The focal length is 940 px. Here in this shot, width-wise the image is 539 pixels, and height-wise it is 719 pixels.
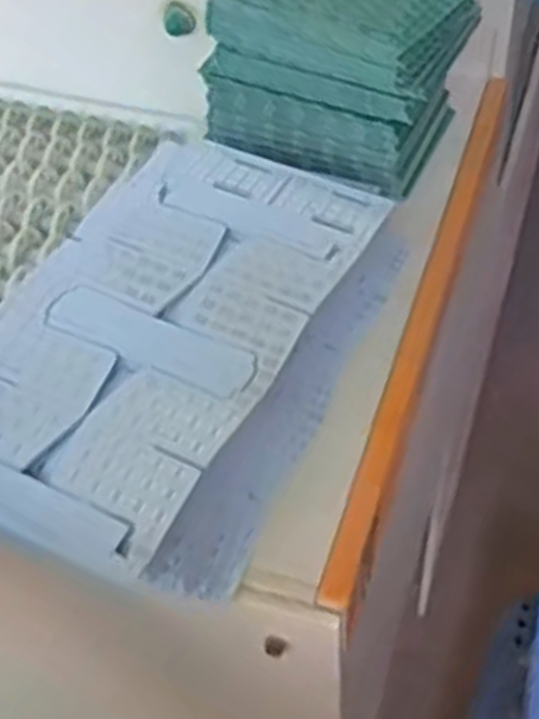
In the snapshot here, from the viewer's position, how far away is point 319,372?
1.633ft

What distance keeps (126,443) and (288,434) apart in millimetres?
87

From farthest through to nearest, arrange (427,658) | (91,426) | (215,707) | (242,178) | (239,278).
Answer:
(427,658) → (215,707) → (242,178) → (239,278) → (91,426)

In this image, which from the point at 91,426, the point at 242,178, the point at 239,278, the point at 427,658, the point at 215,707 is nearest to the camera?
the point at 91,426

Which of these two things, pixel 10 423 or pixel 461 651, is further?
pixel 461 651

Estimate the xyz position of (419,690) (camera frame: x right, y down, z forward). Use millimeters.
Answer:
(236, 512, 1496)

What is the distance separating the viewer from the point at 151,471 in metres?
0.409

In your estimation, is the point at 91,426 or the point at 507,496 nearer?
the point at 91,426

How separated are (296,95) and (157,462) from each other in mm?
256

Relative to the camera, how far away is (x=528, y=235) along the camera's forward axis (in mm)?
2049

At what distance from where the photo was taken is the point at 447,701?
4.937 feet

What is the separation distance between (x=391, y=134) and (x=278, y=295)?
0.470ft

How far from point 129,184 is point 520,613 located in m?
1.036

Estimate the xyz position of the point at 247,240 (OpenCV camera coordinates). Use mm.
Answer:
(-11, -63, 497)

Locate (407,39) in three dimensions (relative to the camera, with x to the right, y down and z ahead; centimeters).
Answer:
(7.4, -17.3, 49.1)

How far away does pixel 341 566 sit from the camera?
1.397 feet

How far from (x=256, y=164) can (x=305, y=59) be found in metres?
0.066

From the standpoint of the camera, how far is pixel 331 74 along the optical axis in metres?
0.522

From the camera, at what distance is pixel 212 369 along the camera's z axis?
0.441 m

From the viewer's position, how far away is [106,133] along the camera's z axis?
0.823 metres

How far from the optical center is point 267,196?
52.0cm
